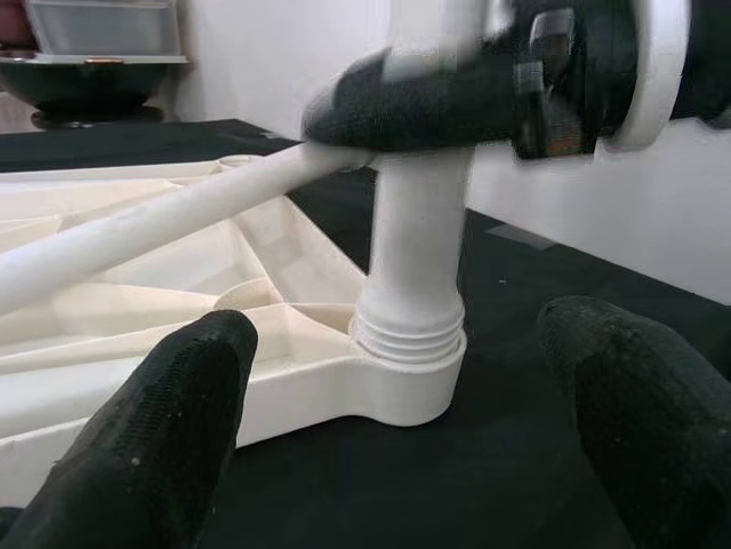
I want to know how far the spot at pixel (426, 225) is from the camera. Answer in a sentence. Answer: From the lens, the spot at pixel (426, 225) is about 20.1 cm away.
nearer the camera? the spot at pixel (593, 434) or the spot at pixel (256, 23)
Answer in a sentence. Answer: Between the spot at pixel (593, 434) and the spot at pixel (256, 23), the one that comes first in depth is the spot at pixel (593, 434).
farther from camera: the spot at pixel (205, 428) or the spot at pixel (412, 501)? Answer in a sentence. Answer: For the spot at pixel (205, 428) versus the spot at pixel (412, 501), the deeper object is the spot at pixel (412, 501).
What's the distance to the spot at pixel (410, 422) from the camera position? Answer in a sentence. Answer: The photo places the spot at pixel (410, 422) at a depth of 23.7 cm.
